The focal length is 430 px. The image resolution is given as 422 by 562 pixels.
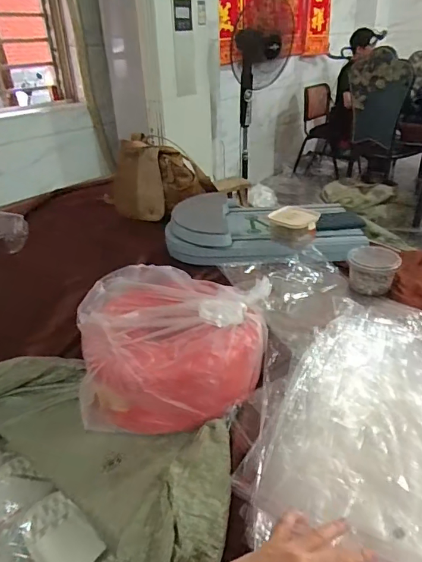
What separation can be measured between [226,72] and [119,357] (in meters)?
2.28

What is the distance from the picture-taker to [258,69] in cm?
215.6

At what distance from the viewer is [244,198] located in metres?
2.27

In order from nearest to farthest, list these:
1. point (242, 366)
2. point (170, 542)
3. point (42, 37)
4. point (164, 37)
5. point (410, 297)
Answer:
point (170, 542)
point (242, 366)
point (410, 297)
point (164, 37)
point (42, 37)

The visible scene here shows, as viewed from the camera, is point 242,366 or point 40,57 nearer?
point 242,366

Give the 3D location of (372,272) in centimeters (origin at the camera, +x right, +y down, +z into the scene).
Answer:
(35.1, -1.7, 92.6)

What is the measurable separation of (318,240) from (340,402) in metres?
0.52

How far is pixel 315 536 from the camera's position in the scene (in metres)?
0.44

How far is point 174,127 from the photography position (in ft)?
6.60

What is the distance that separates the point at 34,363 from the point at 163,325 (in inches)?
9.54

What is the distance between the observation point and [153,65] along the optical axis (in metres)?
1.81

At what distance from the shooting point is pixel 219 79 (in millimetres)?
2430

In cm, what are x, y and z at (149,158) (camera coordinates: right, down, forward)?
(-18.1, -36.1, 125.3)

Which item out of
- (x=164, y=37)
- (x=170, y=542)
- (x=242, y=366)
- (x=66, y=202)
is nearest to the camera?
(x=170, y=542)

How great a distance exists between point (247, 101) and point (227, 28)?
0.47 meters

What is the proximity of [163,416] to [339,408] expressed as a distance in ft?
0.82

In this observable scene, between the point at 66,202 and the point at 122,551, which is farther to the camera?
the point at 66,202

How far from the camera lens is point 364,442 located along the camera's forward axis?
0.56 meters

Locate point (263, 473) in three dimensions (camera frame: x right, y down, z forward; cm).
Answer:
(6.5, 24.0, 53.1)

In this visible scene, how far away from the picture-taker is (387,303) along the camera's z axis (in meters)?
0.90

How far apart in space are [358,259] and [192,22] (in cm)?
149.3

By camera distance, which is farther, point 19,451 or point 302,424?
point 19,451

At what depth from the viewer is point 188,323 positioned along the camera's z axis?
0.66 meters
